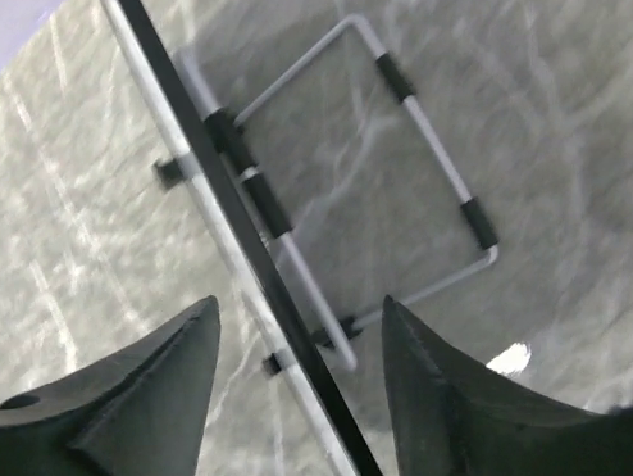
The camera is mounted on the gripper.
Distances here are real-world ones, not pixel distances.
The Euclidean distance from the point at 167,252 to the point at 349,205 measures 16.6 cm.
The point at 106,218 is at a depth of 42.2 cm.
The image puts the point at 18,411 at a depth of 7.1 cm.
